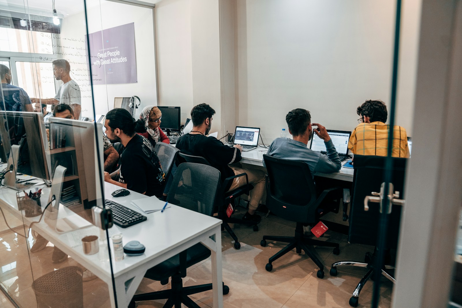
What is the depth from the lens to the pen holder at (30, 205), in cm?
146.1
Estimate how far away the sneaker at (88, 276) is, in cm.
118.9
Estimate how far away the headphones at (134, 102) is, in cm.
477.0
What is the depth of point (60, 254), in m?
1.248
